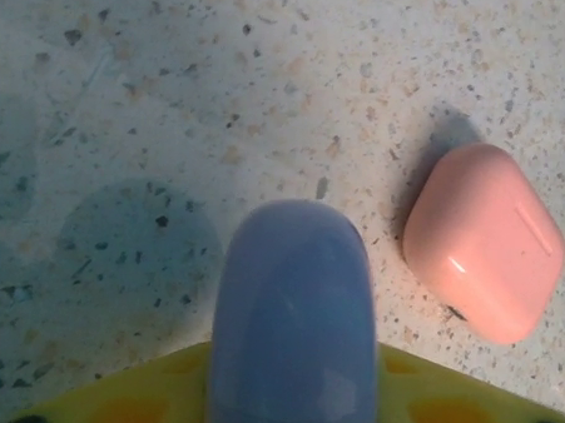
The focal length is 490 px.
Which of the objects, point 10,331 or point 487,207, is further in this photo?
point 487,207

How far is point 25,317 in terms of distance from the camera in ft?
0.283

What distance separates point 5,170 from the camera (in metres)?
0.082

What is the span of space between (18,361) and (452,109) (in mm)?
129

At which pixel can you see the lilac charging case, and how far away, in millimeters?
(288, 327), 54 millimeters

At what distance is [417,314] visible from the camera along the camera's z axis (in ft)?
0.478

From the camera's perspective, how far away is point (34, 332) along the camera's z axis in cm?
8.7

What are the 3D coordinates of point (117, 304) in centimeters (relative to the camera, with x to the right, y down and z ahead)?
(-3.2, 1.8, 9.5)

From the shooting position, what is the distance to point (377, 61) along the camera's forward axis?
0.128 metres

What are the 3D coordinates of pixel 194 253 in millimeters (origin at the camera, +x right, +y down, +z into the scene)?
(-18, 9, 103)

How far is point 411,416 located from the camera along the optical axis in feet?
0.209

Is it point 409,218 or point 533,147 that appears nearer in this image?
point 409,218

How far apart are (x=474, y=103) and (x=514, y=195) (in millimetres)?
36

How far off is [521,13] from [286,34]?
0.100 metres

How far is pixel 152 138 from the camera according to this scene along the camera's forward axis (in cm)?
9.6

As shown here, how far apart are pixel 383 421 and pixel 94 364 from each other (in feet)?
0.191

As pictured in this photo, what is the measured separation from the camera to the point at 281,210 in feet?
0.218

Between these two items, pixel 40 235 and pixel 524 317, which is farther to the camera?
pixel 524 317
